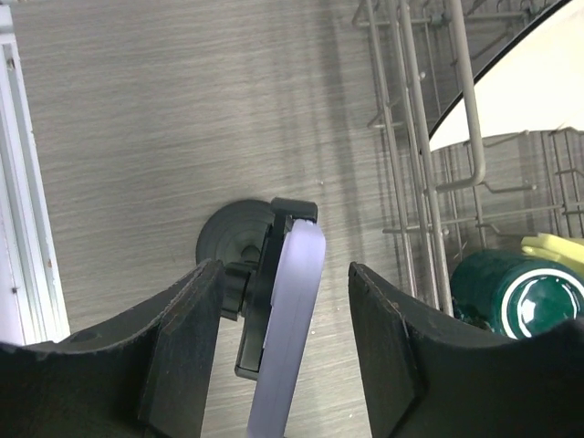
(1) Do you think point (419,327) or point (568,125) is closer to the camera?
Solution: point (419,327)
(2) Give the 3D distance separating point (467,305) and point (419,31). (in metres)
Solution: 0.292m
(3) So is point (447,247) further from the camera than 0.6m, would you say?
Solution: nope
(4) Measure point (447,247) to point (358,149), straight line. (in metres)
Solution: 0.147m
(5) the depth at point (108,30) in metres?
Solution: 0.359m
